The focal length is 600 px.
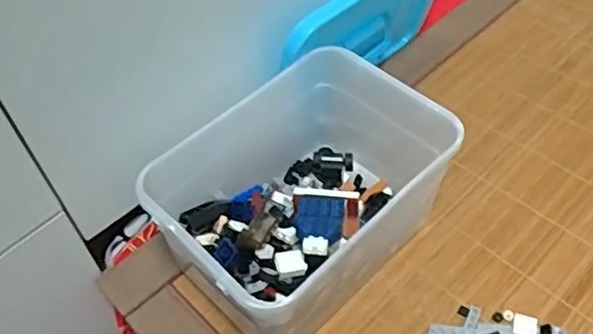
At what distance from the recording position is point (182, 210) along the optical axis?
481mm

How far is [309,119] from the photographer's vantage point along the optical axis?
0.555 meters

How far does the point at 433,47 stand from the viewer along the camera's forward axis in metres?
0.667

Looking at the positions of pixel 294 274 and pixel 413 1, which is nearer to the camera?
pixel 294 274

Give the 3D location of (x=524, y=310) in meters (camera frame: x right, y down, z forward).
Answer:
(0.178, 0.112, 0.475)

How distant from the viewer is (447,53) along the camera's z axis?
2.182ft

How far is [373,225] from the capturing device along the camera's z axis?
409mm

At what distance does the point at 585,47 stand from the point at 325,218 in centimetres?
43.1

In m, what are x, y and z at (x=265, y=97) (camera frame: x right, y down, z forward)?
(-0.026, -0.057, 0.489)

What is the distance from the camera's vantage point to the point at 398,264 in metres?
0.506

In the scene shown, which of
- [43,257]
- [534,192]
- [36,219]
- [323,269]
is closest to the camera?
[323,269]

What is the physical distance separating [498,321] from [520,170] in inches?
6.23

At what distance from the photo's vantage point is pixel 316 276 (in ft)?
1.257

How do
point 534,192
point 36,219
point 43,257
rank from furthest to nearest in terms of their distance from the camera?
point 534,192, point 43,257, point 36,219

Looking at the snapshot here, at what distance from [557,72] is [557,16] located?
0.096 meters

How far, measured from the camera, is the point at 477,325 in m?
0.460

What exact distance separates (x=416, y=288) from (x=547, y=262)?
0.111m

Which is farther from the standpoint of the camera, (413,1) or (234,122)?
(413,1)

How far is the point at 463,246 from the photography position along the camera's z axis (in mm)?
512

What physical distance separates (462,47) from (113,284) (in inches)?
17.50

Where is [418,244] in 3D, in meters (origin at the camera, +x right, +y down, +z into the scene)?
(0.104, 0.066, 0.517)

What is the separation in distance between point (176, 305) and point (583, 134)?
41.2cm

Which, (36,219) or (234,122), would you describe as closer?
(36,219)
